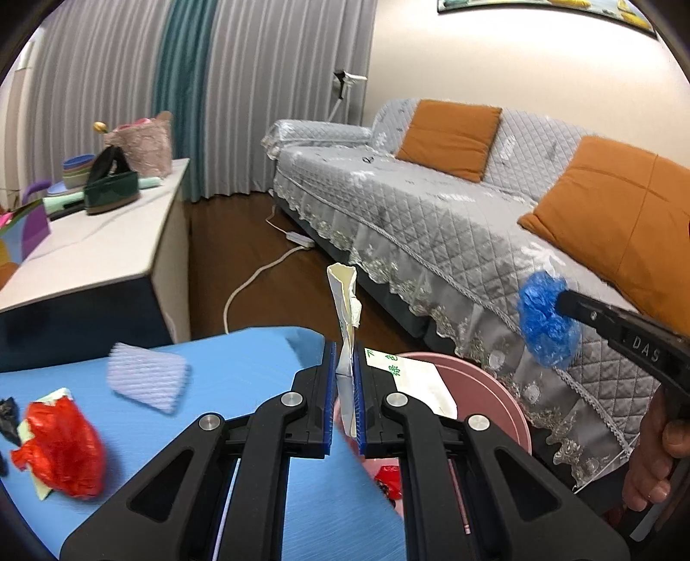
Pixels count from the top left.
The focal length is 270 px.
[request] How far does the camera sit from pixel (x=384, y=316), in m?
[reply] 0.84 m
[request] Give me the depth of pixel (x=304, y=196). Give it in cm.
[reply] 113 cm
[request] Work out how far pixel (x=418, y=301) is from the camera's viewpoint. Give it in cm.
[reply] 62 cm
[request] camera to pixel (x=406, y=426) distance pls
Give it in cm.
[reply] 7 cm
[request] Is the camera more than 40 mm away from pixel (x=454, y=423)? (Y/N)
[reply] Y
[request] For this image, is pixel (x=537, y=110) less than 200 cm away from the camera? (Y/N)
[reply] Y
